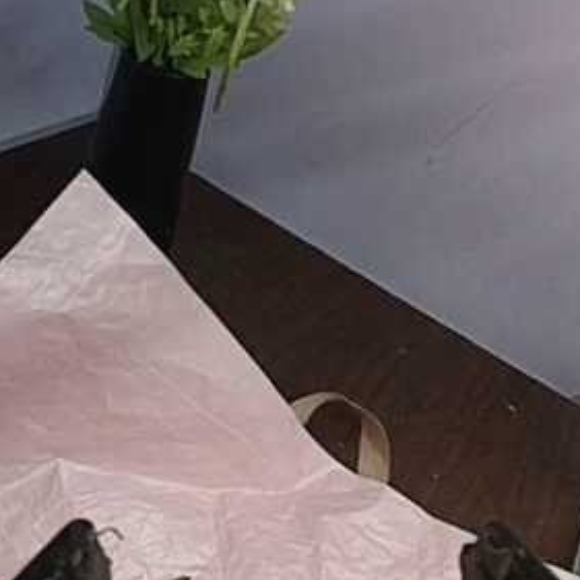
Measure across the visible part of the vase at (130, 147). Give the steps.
Actual size ≈ 8.2 cm
Opposite edges: (93, 138), (191, 162)
Size in the image = √((191 - 93)² + (162 - 138)²) = 101 px
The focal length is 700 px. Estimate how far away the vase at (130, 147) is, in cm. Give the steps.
Distance = focal length × actual size / size in the image = 700 × 8.2 / 101 = 56.8 cm
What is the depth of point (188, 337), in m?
0.401
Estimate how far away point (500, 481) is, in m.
0.550
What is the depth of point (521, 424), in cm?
62.2
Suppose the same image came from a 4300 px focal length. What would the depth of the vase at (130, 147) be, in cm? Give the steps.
Distance = focal length × actual size / size in the image = 4300 × 8.2 / 101 = 349.1 cm
